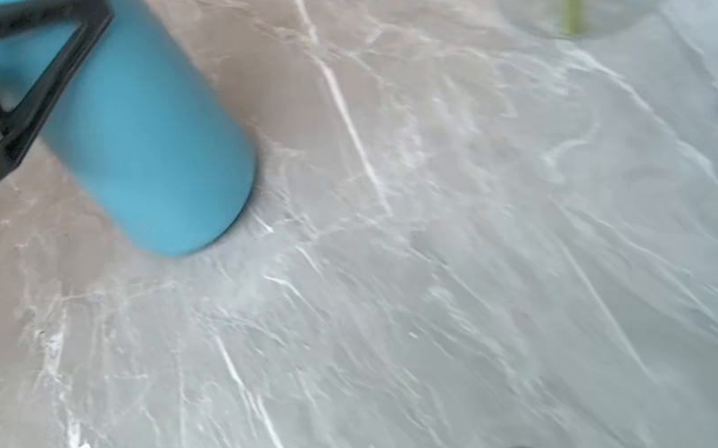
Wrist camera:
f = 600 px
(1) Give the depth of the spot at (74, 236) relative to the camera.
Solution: Approximately 15.6in
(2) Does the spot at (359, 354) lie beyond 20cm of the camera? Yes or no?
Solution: Yes
